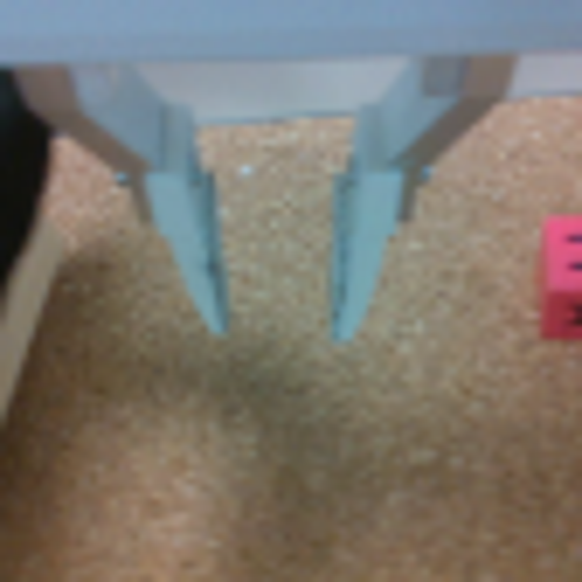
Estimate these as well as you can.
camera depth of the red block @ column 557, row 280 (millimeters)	266
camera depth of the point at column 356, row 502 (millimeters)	258
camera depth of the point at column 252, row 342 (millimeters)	304
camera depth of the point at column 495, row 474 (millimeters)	257
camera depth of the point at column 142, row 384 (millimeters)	300
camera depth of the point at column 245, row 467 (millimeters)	272
